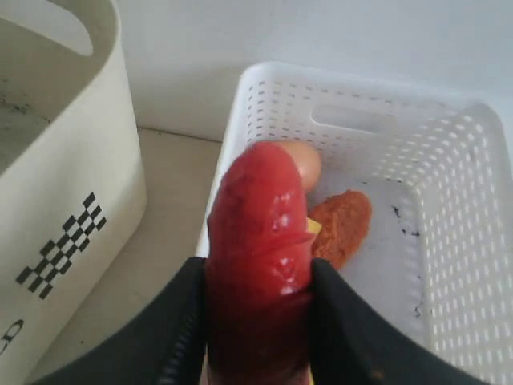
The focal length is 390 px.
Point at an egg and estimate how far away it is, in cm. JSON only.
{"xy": [304, 159], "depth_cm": 25.7}
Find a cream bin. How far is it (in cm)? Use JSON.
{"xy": [55, 184], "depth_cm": 14.5}
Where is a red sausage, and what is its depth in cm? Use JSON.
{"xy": [259, 241], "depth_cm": 8.9}
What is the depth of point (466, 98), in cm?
22.7
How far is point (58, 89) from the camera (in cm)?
25.3
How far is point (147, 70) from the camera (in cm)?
25.3
